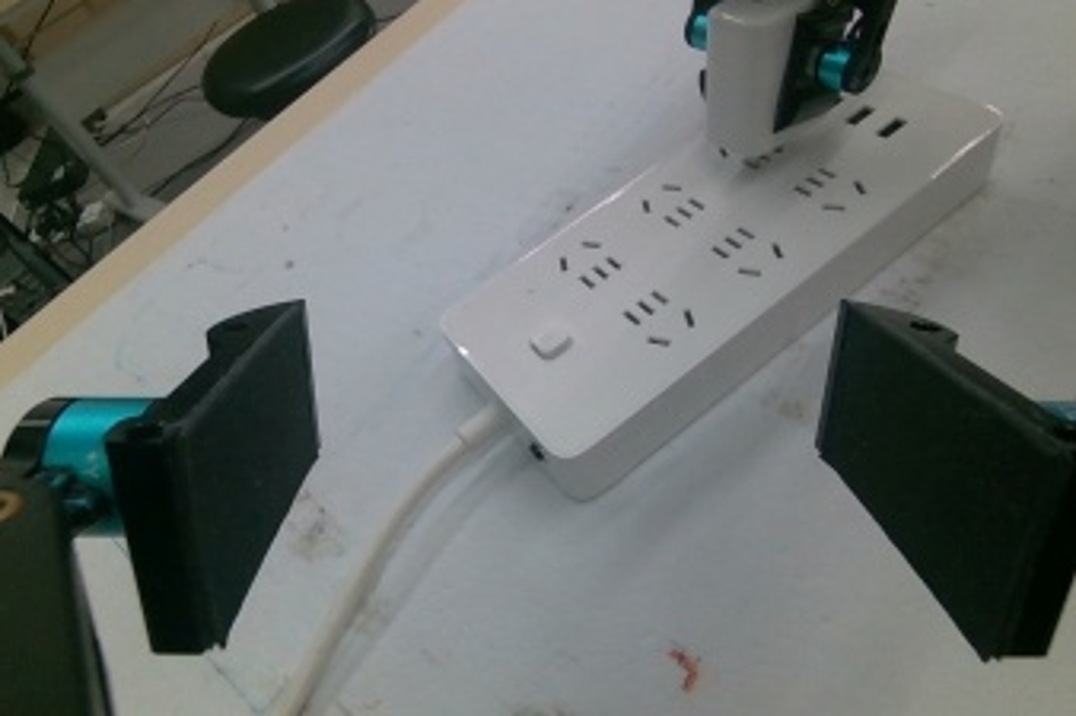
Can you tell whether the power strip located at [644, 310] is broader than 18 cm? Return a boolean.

False

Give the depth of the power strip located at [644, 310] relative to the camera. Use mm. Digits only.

243

